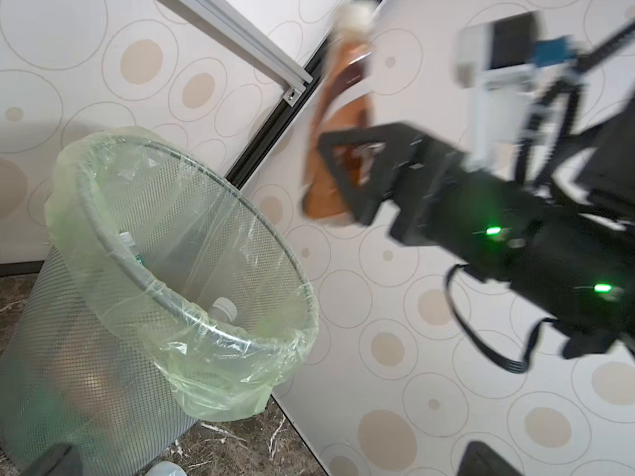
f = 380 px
Query: The bin @ (80, 331) never gets reached by a sideways scan starting at the image centre if the scan goes which way, left or right?
A) left
B) right
Result: B
Query: From the camera's view, which side of the brown-wrapped bottle @ (340, 101), right or left, is farther from the gripper?
A) left
B) right
Result: B
